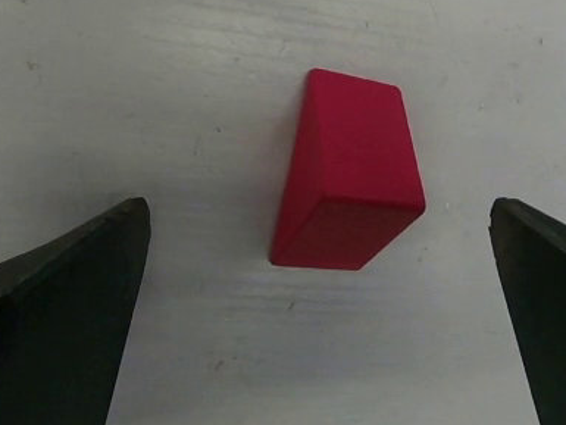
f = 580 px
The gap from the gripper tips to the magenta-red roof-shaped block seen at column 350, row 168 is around 12 mm.
